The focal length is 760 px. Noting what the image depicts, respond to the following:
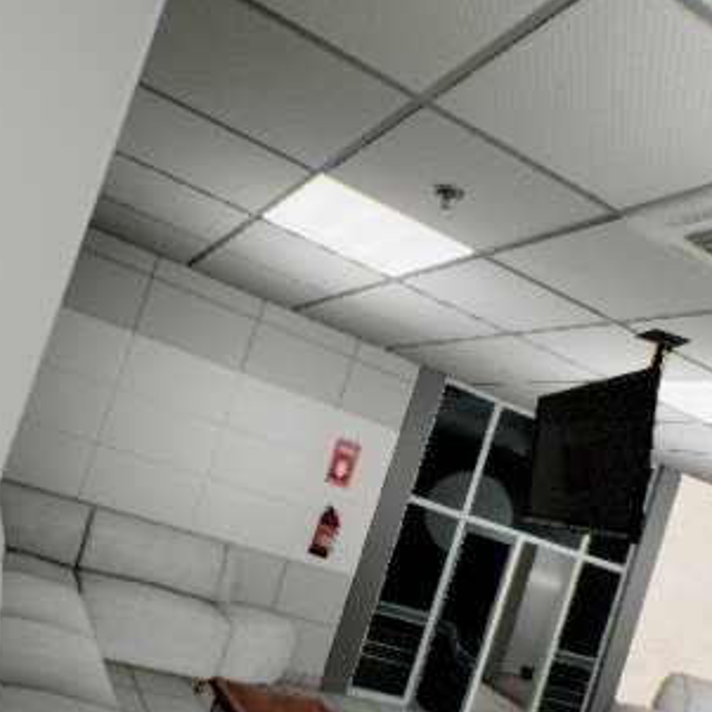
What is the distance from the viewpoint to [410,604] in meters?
7.43

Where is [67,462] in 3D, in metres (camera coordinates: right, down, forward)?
(-2.42, 0.91, 6.09)

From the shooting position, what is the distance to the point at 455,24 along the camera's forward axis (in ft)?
8.15

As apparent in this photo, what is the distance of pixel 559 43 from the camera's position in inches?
95.6

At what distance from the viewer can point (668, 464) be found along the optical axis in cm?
860

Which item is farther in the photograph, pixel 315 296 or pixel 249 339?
pixel 249 339

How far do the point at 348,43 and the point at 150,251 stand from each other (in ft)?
13.5

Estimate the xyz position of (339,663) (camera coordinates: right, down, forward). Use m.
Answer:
(-0.17, 3.00, 7.01)

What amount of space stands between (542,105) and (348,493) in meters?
4.97

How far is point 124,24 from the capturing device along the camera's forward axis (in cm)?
149

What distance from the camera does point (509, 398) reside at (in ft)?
25.5

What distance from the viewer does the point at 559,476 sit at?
468 centimetres

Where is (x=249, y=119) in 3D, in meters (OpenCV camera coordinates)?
(-0.49, -1.03, 3.52)

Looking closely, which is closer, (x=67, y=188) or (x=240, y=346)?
(x=67, y=188)

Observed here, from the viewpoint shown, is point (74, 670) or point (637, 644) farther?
point (637, 644)

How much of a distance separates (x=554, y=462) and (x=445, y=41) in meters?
2.94

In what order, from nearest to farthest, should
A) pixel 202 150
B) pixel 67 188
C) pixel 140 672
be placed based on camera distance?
pixel 67 188, pixel 202 150, pixel 140 672

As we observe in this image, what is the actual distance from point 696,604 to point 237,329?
6.38 meters

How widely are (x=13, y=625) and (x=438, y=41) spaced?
11.1ft

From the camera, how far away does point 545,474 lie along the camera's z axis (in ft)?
16.1

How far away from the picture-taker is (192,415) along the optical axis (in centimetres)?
656

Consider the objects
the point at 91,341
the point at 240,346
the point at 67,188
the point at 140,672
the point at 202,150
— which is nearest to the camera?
the point at 67,188

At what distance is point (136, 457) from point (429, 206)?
3.72 metres
